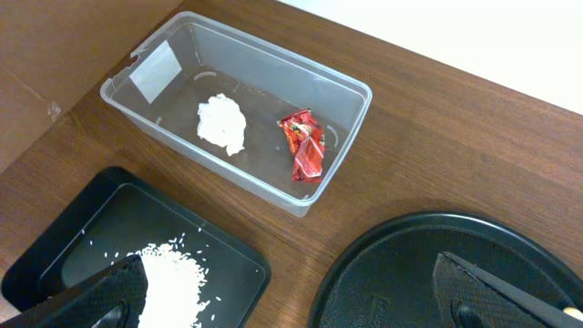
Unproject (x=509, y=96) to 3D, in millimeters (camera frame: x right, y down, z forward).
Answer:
(368, -117, 497)

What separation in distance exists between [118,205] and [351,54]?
45.3 centimetres

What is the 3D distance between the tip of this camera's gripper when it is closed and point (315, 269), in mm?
302

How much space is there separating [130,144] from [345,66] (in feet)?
1.250

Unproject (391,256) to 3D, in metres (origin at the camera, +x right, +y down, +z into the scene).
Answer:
(0.126, 0.118, 0.379)

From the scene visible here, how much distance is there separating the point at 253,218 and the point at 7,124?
0.372m

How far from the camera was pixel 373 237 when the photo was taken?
0.383 m

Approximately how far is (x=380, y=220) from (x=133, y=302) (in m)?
0.361

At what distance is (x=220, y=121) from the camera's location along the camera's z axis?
43.2cm

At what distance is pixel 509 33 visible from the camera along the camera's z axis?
1.439 feet

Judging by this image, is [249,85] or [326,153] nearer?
[326,153]

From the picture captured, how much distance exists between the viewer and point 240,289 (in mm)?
364

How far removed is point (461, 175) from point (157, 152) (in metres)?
0.458

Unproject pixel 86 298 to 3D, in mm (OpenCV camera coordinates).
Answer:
(-48, 31, 69)

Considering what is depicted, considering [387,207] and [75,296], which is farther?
[387,207]

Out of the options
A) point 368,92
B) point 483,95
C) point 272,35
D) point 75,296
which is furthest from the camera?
point 272,35

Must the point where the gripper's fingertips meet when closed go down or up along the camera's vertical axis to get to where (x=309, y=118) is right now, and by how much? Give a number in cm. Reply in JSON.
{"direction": "up", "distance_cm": 10.2}

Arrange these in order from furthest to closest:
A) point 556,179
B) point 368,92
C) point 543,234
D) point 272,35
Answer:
point 272,35, point 556,179, point 543,234, point 368,92

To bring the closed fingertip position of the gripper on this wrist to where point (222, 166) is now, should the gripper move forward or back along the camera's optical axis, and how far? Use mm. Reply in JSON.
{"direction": "forward", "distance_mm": 251}

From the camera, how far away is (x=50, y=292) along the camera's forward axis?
1.182 ft

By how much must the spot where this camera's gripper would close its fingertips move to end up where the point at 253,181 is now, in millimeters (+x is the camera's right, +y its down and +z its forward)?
(-42, -15, 234)

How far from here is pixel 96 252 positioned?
380 mm

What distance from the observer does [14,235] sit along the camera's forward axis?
1.296 feet

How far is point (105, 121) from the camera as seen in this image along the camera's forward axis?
1.556 feet

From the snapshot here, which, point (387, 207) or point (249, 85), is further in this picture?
point (249, 85)

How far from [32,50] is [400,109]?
0.543 meters

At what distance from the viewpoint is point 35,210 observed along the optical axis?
1.343 ft
